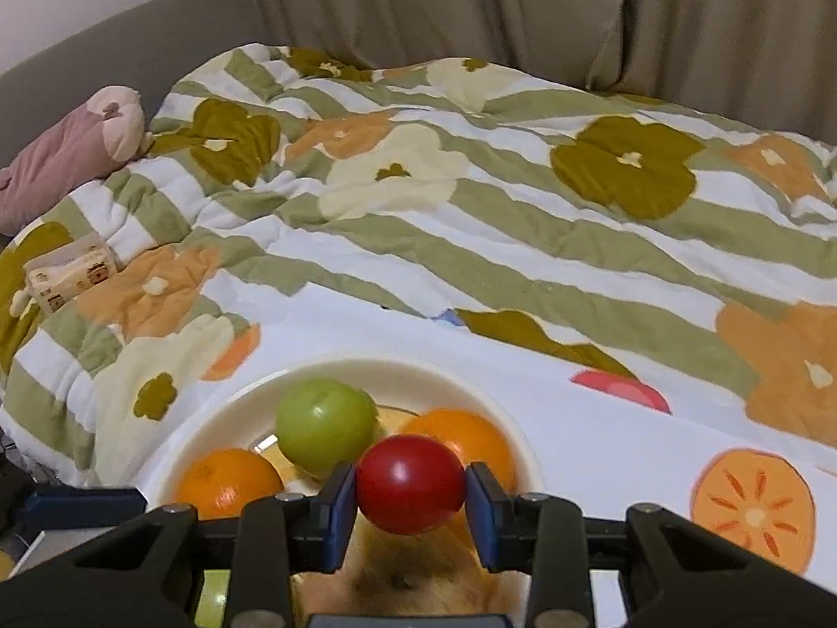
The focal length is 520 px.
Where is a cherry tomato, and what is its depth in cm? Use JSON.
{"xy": [409, 483], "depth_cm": 13.2}
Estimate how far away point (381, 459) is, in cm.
13.7
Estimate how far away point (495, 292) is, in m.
0.66
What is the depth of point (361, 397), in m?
0.26
